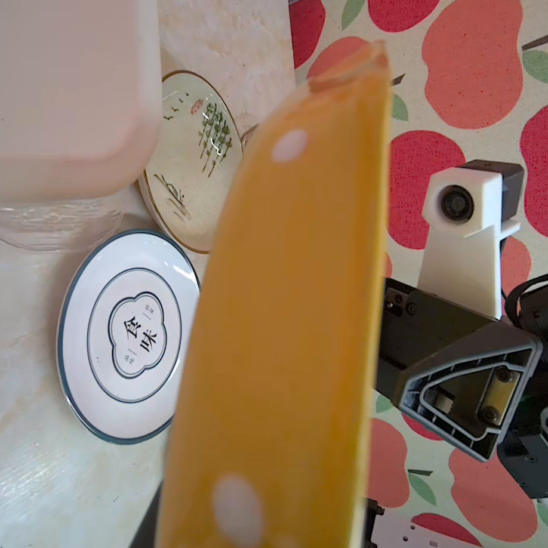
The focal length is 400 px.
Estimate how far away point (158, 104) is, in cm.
17.5
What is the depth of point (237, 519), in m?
0.051
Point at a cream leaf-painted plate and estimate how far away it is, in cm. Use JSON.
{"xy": [195, 163], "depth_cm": 46.3}
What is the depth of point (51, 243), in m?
0.317
